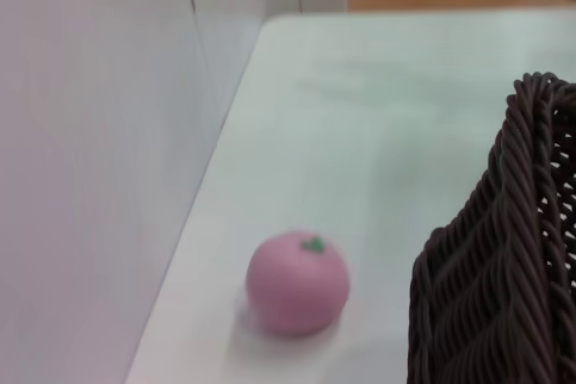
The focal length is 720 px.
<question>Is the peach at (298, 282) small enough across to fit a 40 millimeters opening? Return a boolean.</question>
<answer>false</answer>
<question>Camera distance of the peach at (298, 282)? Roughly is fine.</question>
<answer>Roughly 43 centimeters from the viewpoint.</answer>
